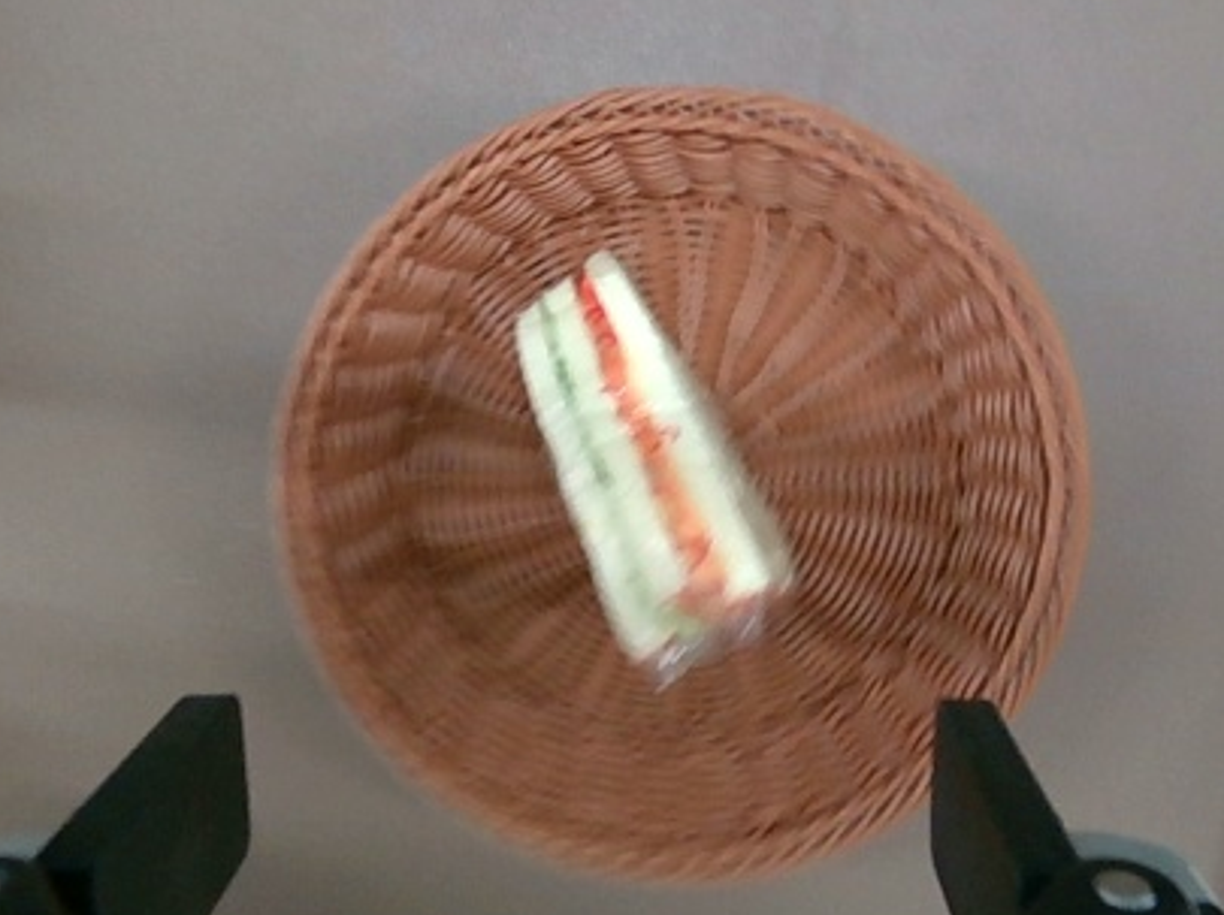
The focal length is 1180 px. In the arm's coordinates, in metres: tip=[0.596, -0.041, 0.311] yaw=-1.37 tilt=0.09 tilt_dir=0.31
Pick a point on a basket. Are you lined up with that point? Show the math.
Basket: pixel (436, 596)
Where the gripper would land: (650, 455)
Gap right in the image ≈ -0.090 m
Gap up in the image ≈ -0.071 m
Image right, in the arm's axes = (cos(yaw), sin(yaw)) = (cos(-1.37), sin(-1.37)) = (0.199, -0.980)
Image up, in the arm's axes = (-sin(yaw), cos(yaw)) = (0.980, 0.199)
Move = gap right × image right + gap up × image up = -0.090 × (0.199, -0.980) + (-0.071) × (0.980, 0.199) = (-0.087, 0.074) m
New position = tip + move = (0.596, -0.041) + (-0.087, 0.074) = (0.509, 0.033) m
Distance to move = √((-0.087)² + 0.074²) = 0.114 m
Lined up (within 0.02 m)? 0.114 ≥ 0.02, so no
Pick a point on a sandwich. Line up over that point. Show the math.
Sandwich: pixel (648, 460)
Where the gripper would land: (650, 455)
Gap right in the image ≈ -0.001 m
Gap up in the image ≈ -0.002 m
Image right, in the arm's axes = (cos(yaw), sin(yaw)) = (cos(-1.37), sin(-1.37)) = (0.199, -0.980)
Image up, in the arm's axes = (-sin(yaw), cos(yaw)) = (0.980, 0.199)
Move = gap right × image right + gap up × image up = -0.001 × (0.199, -0.980) + (-0.002) × (0.980, 0.199) = (-0.002, 0.001) m
New position = tip + move = (0.596, -0.041) + (-0.002, 0.001) = (0.594, -0.040) m
Distance to move = √((-0.002)² + 0.001²) = 0.002 m
Lined up before the move (within 0.02 m)? 0.002 < 0.02, so yes
